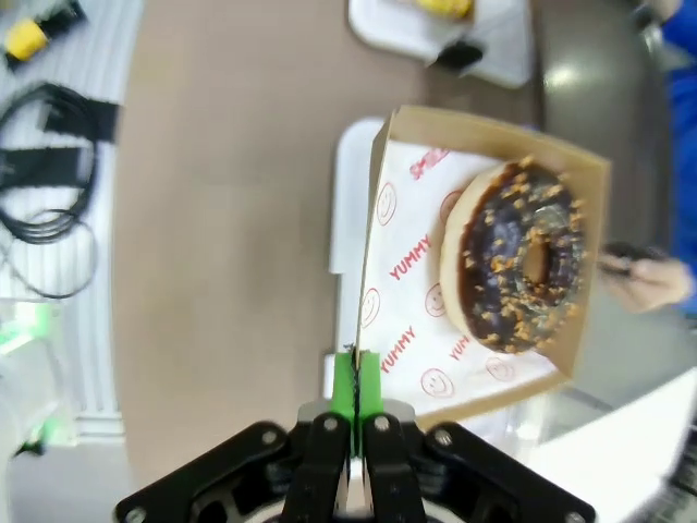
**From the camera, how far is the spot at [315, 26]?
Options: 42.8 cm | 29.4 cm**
42.8 cm

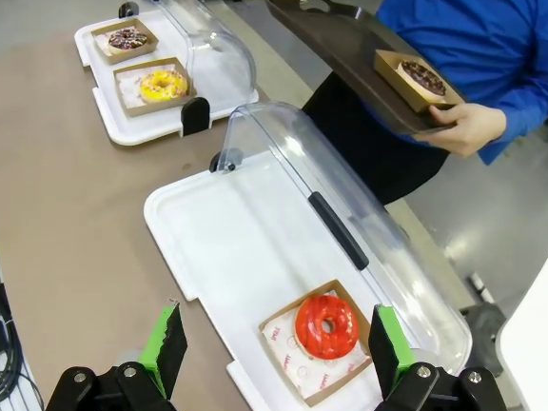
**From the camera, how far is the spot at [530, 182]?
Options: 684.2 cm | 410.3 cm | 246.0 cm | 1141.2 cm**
246.0 cm

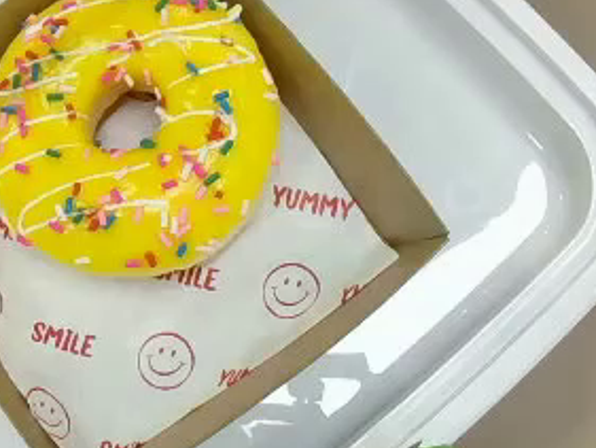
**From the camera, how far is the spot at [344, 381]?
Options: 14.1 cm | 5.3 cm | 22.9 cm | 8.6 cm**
22.9 cm

